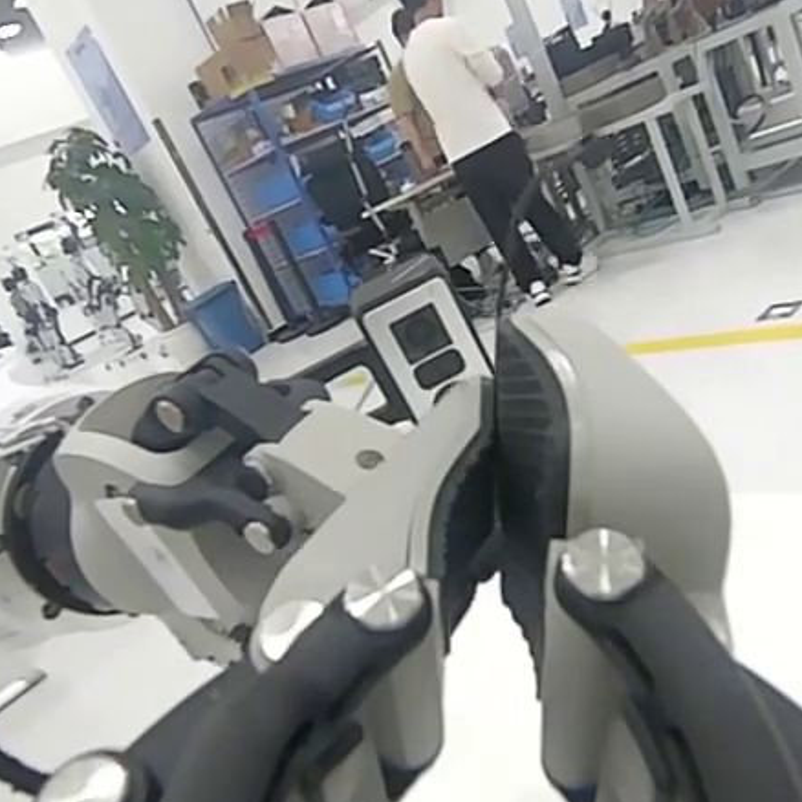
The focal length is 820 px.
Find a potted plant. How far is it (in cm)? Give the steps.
Position in the image: (92, 180)
Edges: (64, 136), (186, 308)
Size in the image = √((186 − 64)² + (308 − 136)²) = 211 px
Real size ≈ 131.5 cm
Depth = focal length × real size / size in the image = 820 × 131.5 / 211 = 511.0 cm
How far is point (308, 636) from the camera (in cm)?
8.2
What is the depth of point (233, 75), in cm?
494.8
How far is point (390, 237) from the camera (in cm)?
452.1
